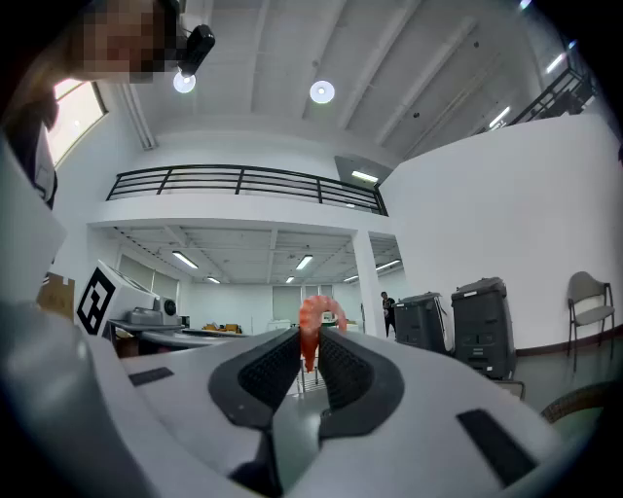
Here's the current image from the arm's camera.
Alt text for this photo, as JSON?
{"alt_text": "Fisheye view of black gripper fingers holding a small orange object in a large white room with a railed balcony."}

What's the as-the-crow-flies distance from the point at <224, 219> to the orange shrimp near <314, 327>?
2.19 m.

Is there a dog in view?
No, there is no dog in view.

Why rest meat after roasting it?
Resting lets the juices settle back into the meat, so less is lost when you slice it.

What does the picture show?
A wide-angle view from a gripper holding a curved orange item, with a high-ceilinged white room, black bins and a chair beyond it.

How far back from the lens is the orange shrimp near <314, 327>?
0.11 m.

